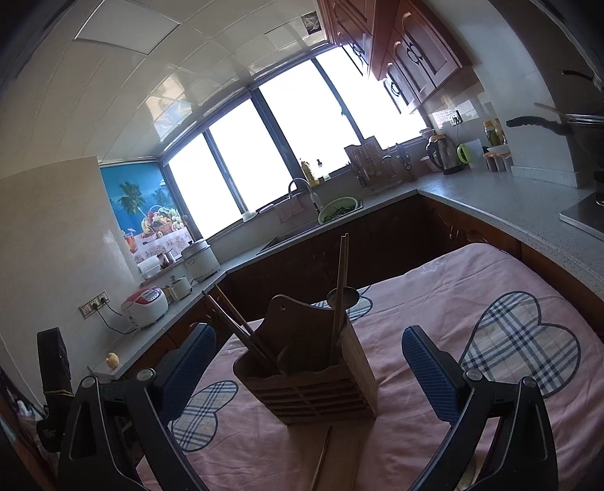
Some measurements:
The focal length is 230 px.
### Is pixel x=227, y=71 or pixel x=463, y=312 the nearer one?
pixel x=463, y=312

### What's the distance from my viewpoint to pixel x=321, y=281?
1.55 m

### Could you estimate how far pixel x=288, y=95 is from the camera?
1.80 m

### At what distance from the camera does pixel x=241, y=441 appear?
0.28 m

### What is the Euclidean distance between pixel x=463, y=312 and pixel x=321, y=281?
1.24 m

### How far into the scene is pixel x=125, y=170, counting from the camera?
1.68 m

